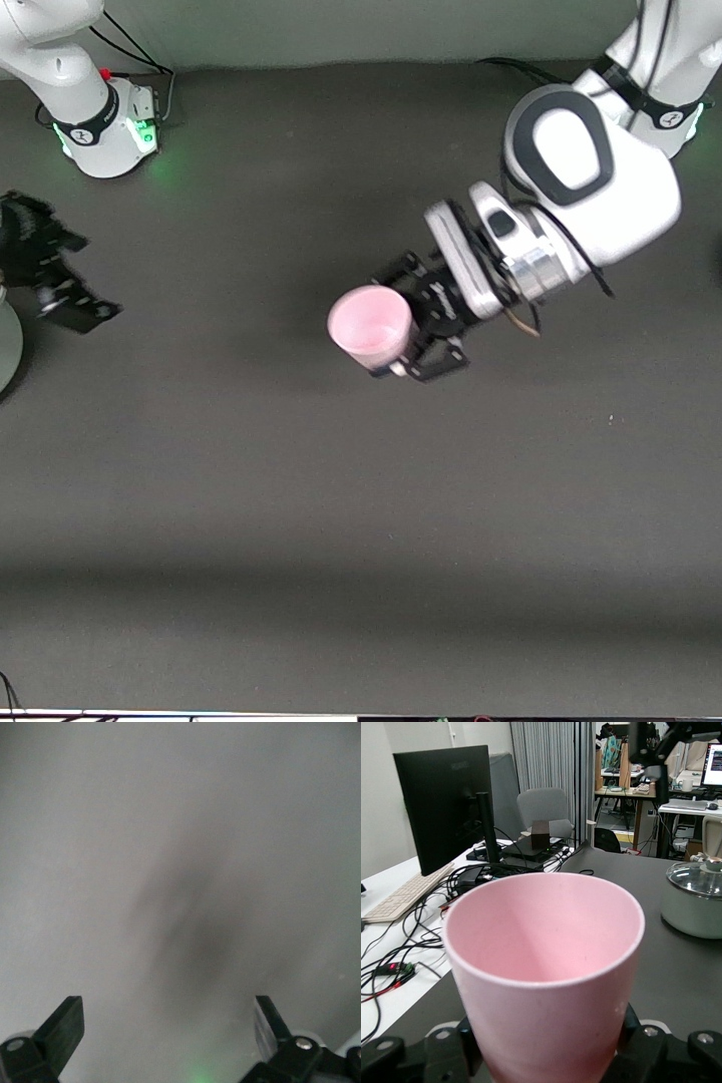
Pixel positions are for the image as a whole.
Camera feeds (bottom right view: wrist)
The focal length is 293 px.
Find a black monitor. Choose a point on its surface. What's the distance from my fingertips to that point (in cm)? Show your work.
Where the fingertips would meet: at (554, 1015), depth ≈ 16.4 cm
Black monitor: at (443, 804), depth ≈ 85.6 cm
Forward = object depth − fingertip depth = 85.6 − 16.4 = 69.2 cm
Right of the fingertips ≈ -37.3 cm
Down from the fingertips ≈ -36.0 cm
Total distance = √(forward² + right² + down²) = √(69.2² + (-37.3)² + (-36.0)²) = 86.5 cm
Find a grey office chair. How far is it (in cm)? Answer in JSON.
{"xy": [544, 809], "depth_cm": 223.7}
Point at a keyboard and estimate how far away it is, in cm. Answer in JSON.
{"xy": [401, 895], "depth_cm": 99.9}
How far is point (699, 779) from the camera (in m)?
2.643
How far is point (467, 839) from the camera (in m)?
1.016
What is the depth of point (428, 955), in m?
0.759
